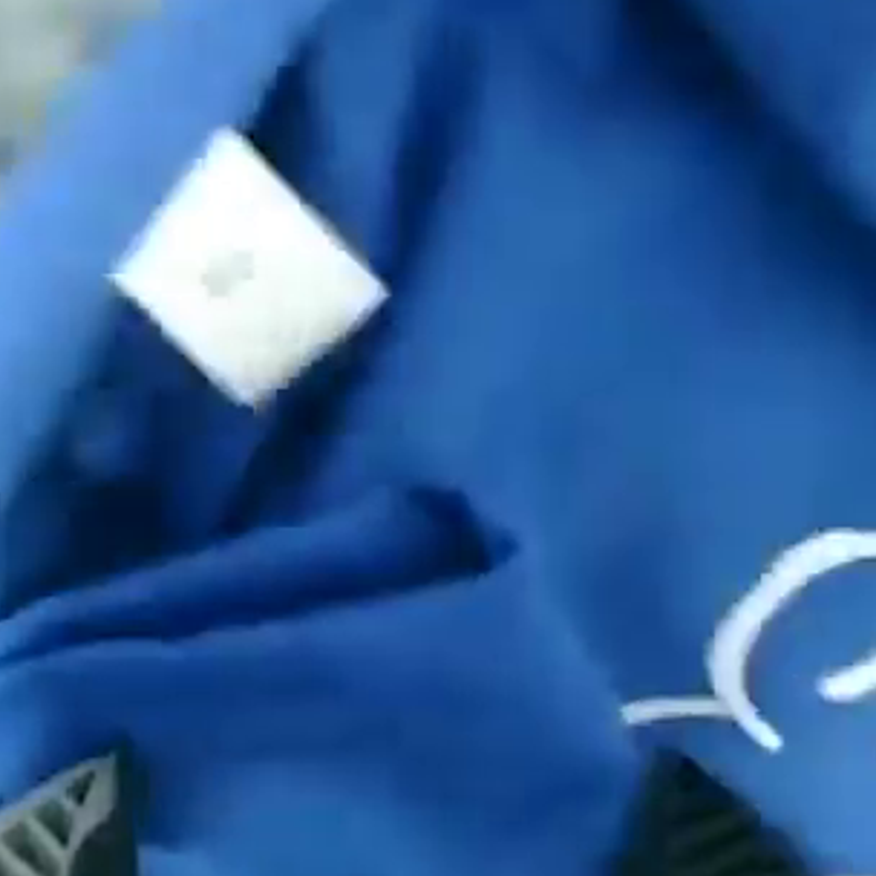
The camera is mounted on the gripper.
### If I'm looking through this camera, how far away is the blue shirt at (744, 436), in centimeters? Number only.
12.0

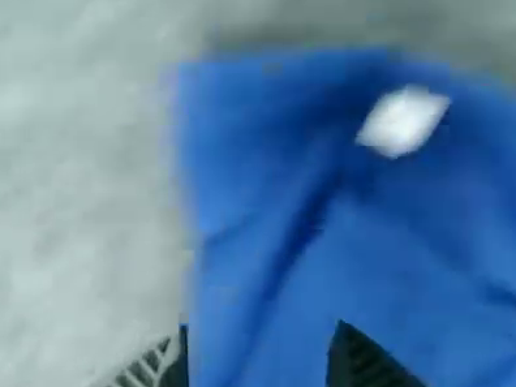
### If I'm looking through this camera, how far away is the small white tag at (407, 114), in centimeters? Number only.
19.0

